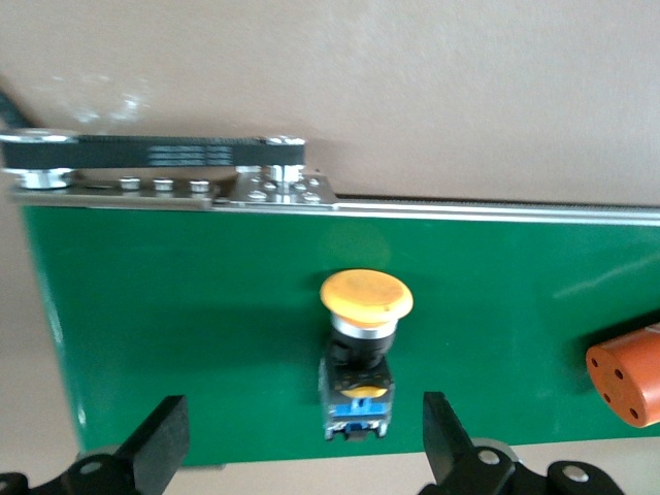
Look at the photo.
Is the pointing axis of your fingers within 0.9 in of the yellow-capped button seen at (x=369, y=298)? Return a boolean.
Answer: false
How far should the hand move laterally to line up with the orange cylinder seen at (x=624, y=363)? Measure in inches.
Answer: right 6 in
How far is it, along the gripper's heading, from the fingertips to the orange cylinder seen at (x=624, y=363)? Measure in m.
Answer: ~0.04 m
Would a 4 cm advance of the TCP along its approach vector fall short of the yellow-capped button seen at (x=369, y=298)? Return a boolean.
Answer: false
